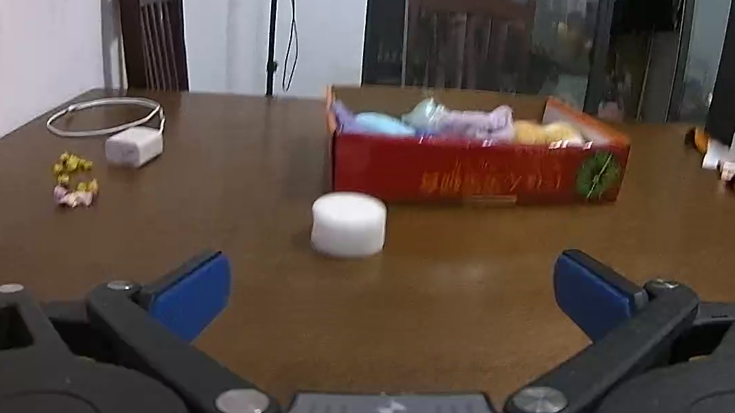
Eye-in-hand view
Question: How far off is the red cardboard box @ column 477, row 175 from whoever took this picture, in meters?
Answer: 0.501 meters

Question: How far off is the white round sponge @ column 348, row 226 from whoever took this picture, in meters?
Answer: 0.387 meters

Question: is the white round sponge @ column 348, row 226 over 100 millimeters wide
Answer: No

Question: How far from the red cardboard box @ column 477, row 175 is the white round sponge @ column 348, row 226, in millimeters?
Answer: 167 millimeters

